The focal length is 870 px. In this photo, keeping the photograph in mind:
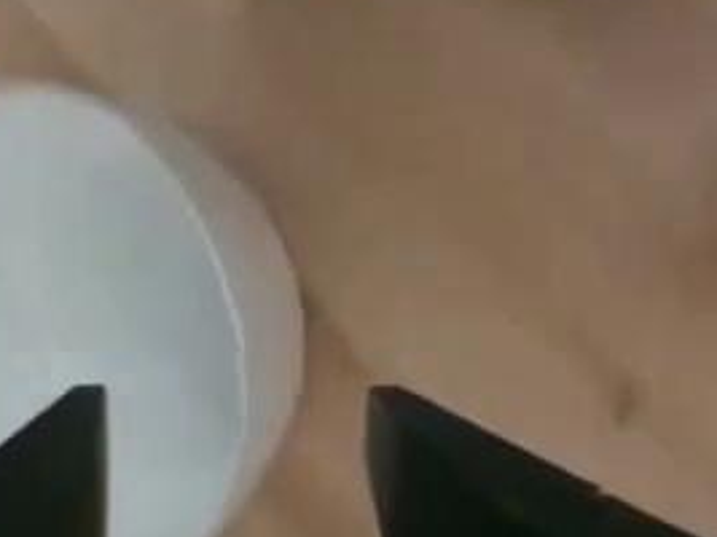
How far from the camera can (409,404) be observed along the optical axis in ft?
0.34

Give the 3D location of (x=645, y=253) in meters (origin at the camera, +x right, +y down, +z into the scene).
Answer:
(0.067, -0.004, 0.230)

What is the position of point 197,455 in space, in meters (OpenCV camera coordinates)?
(-0.055, 0.063, 0.292)

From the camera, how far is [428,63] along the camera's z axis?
0.804ft

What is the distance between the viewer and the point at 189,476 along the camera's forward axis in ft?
0.96

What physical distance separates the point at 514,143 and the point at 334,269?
6.4 cm

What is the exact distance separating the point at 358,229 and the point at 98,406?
0.574ft

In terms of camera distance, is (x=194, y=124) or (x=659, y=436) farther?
(x=194, y=124)

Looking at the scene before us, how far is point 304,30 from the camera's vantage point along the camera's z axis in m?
0.26

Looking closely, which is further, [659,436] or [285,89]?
[285,89]

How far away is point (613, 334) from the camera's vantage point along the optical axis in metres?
0.24

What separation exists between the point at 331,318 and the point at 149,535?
0.09m

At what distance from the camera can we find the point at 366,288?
0.867 feet

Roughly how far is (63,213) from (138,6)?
74 millimetres

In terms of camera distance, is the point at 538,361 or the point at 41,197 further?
the point at 41,197

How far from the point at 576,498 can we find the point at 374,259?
7.16 inches

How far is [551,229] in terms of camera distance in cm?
23.8

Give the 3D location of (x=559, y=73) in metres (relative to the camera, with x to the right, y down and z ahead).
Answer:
(0.048, -0.048, 0.231)

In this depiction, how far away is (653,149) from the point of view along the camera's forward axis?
8.85 inches

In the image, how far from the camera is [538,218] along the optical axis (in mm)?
239

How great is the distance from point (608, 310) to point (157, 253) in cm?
13.9
